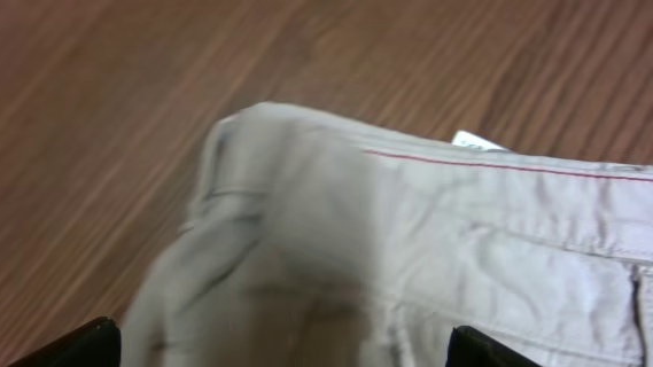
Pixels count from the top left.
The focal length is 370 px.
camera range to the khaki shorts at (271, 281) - 14.8 cm
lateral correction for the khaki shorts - left: 0.5 cm
